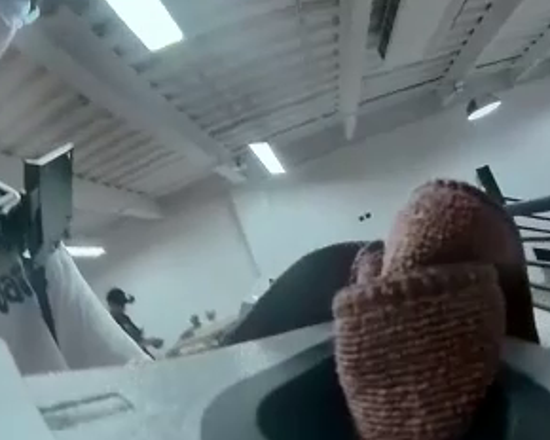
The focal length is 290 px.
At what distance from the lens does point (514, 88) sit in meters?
3.735

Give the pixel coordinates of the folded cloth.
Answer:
[421,323]

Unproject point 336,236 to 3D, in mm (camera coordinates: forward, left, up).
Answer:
(4690, -977, -276)

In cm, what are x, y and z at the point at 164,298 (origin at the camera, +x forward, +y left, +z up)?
(535.7, 197.8, -136.8)

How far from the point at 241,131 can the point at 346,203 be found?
1.977 metres

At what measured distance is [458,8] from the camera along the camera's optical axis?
5.640 ft

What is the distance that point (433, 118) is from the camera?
4201 millimetres

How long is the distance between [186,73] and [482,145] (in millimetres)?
4617

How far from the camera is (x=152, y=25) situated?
1.213m

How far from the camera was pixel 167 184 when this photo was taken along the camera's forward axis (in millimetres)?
4985

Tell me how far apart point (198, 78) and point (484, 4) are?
3135 millimetres

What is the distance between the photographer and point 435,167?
423.4 centimetres

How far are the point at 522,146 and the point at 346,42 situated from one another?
411.2cm

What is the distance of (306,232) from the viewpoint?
15.700 feet

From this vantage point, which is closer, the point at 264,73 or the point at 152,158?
the point at 264,73

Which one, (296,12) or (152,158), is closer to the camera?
(296,12)

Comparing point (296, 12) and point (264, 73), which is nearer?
point (296, 12)

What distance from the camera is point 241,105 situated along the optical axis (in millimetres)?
3317
